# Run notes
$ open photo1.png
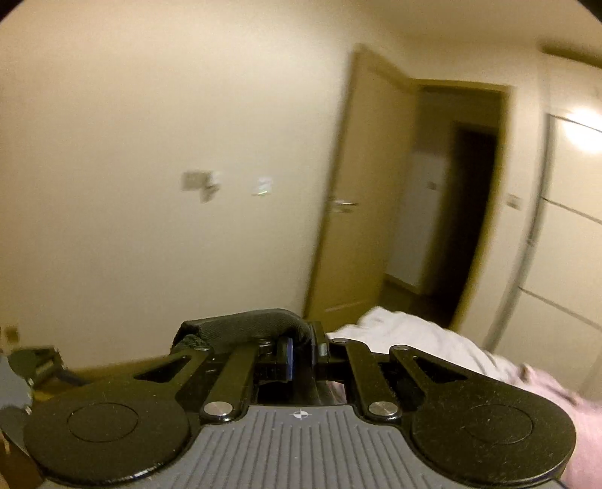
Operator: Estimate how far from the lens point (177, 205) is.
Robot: Somewhere near 1.23 meters.
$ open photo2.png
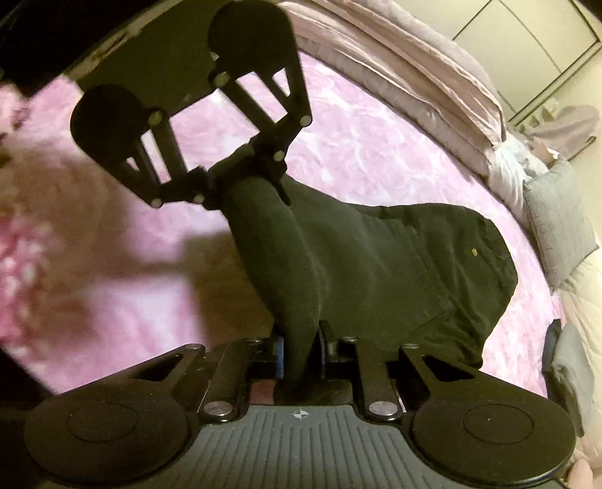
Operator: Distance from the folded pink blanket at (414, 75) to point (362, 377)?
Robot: 0.75 meters or so.
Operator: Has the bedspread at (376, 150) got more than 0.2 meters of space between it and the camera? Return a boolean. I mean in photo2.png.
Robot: True
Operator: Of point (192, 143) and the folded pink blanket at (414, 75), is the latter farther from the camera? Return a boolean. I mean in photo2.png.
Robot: True
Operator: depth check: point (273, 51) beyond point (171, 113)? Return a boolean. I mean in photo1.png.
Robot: True
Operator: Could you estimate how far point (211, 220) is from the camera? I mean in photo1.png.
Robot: Somewhere near 1.35 meters.
